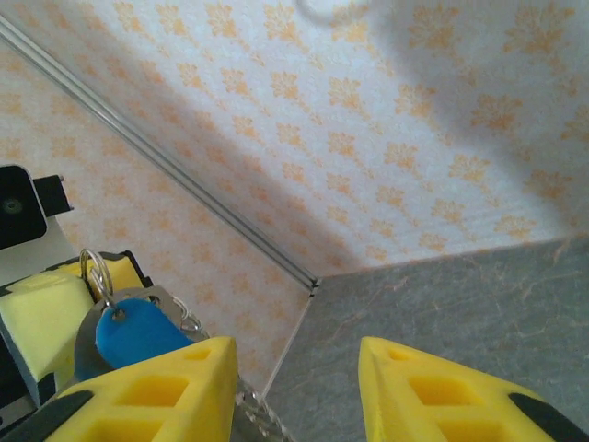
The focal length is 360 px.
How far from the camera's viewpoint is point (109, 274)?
13.7 cm

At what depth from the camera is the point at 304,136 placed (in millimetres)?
592

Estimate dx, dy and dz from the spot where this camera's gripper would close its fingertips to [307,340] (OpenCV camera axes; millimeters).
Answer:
(21, 236, 705)

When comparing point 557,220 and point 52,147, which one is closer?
point 557,220

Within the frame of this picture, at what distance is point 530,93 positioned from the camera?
0.381 metres

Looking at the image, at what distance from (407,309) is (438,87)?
1.238 ft

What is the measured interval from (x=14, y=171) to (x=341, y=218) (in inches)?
23.09

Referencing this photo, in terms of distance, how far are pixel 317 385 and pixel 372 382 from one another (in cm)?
65.5

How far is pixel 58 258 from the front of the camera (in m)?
0.201

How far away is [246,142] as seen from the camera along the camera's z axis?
2.210ft

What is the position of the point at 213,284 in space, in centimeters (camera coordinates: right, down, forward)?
(-20.2, 15.8, 86.1)

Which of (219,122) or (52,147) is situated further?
(52,147)

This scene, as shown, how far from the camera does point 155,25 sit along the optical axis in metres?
0.551

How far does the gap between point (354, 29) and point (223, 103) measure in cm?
28.4

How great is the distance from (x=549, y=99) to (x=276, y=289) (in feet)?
2.381

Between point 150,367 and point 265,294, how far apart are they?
87.3cm

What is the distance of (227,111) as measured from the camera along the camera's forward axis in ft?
2.072

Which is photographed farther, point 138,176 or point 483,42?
point 138,176

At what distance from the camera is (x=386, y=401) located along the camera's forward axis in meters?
0.069

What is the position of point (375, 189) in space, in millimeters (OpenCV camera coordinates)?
(131, -49, 609)

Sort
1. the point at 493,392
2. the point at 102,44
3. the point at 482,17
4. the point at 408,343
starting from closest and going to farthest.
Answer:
the point at 493,392, the point at 482,17, the point at 408,343, the point at 102,44

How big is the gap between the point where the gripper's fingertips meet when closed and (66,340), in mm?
90

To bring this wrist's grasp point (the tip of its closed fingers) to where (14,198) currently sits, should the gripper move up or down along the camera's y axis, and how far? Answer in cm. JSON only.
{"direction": "up", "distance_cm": 4.5}

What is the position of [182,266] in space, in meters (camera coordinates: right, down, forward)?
(-0.267, 0.112, 0.829)

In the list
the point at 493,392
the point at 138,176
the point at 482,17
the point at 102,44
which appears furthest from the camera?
the point at 138,176

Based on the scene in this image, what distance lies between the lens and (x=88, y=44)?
66.4cm

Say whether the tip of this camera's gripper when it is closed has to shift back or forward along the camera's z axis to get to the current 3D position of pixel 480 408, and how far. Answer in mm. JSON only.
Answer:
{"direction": "back", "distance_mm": 34}
